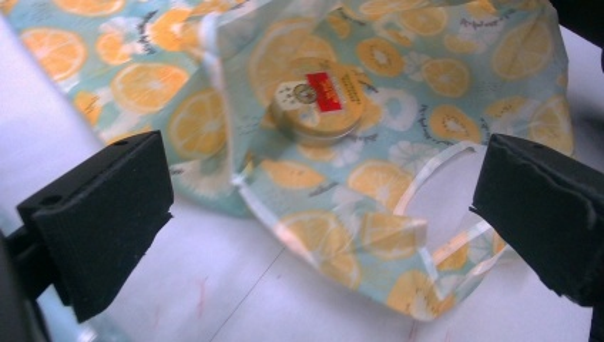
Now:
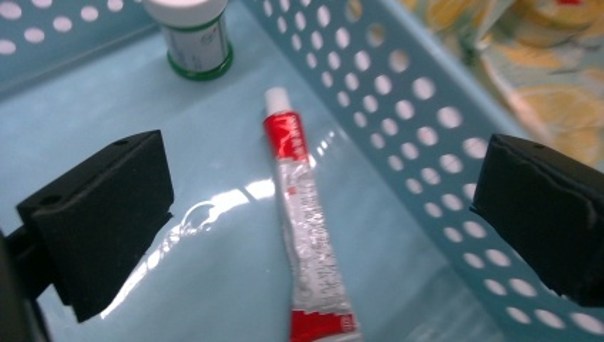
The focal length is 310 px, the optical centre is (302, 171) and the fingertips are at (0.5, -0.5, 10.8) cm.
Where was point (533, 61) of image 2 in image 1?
[297, 181]
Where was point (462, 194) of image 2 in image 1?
out of view
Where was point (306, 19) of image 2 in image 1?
out of view
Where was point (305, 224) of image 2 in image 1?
out of view
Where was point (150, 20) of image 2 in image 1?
out of view
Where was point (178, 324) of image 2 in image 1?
out of view
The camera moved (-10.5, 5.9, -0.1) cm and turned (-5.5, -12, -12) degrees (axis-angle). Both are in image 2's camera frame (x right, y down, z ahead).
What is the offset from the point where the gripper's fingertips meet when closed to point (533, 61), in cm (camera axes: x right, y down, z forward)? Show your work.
In image 1: (297, 181)
Lens distortion: small
Corrected for the turn = (297, 181) rotated by (5.5, 12, 12) degrees = (363, 157)
Parallax in x = 363 - 533 = -170 px
Pixels from centre = 363 - 302 = 61 px
Depth = (focal length · move right - pixels from centre · move ahead) / parallax = (310 · (-10.5) - 61 · (-0.1)) / (-170) = (-3255 - (-6.1)) / (-170) = -3248.9 / (-170) = 19.1 cm
Right of the camera ≈ 14.4 cm
Down from the camera ≈ -6.8 cm
From the fingertips = (right, down, depth) - fingertips = (14.4, -6.8, 19.1) - (0.5, -0.5, 10.8) = (13.9, -6.3, 8.3) cm
Between the fingers? no
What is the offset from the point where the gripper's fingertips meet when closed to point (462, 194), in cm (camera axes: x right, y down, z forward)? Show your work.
In image 1: out of view, so can't triangulate
Depth ≈ 13.1 cm
Right of the camera = (x - centre x) · depth / focal length = (462 - 302) · 13.1 / 310 = 6.8 cm
Down from the camera = (y - centre y) · depth / focal length = (194 - 171) · 13.1 / 310 = 1.0 cm
From the fingertips = (right, down, depth) - fingertips = (6.8, 1.0, 13.1) - (0.5, -0.5, 10.8) = (6.3, 1.5, 2.3) cm
Between the fingers? no
